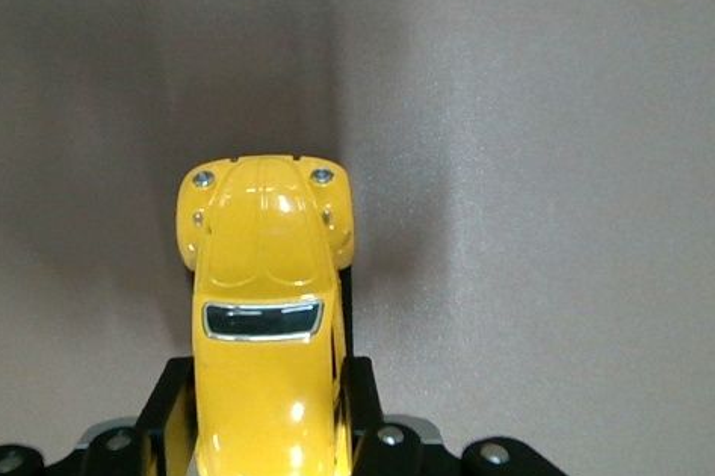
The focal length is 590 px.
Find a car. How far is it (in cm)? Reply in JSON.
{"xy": [263, 328], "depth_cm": 13.8}
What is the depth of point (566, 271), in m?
0.169
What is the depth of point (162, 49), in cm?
16.1
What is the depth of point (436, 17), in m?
0.158
